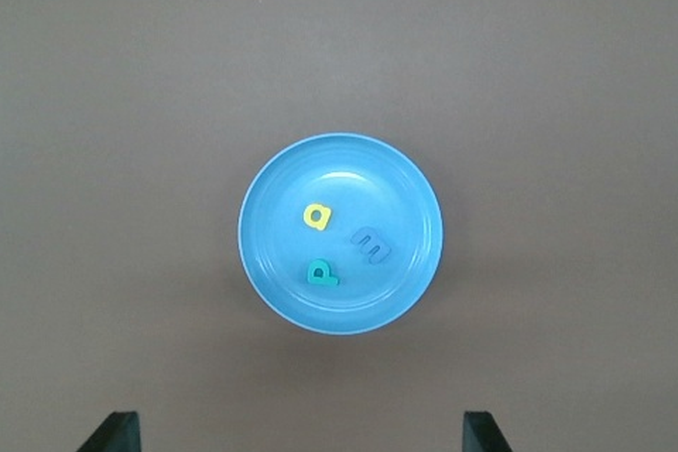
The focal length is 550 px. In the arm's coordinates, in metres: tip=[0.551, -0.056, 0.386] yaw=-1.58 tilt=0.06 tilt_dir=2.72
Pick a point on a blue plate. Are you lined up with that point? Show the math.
Blue plate: pixel (341, 225)
Going straight down, the gripper lands at: (337, 222)
Offset right in the image ~ 0.004 m
Offset up in the image ~ -0.003 m
Image right, in the arm's axes = (cos(yaw), sin(yaw)) = (cos(-1.58), sin(-1.58)) = (-0.009, -1.000)
Image up, in the arm's axes = (-sin(yaw), cos(yaw)) = (1.000, -0.009)
Move = offset right * image right + offset up * image up = 0.004 * (-0.009, -1.000) + (-0.003) * (1.000, -0.009) = (-0.003, -0.004) m
New position = tip + move = (0.551, -0.056) + (-0.003, -0.004) = (0.548, -0.060) m
Length of the move = sqrt((-0.003)**2 + (-0.004)**2) = 0.005 m
Lined up (within 0.02 m)? 0.005 < 0.02, so yes
